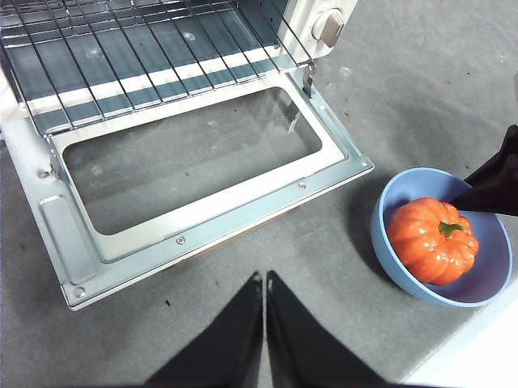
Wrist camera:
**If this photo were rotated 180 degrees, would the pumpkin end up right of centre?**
No

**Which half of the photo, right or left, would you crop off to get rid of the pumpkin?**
Right

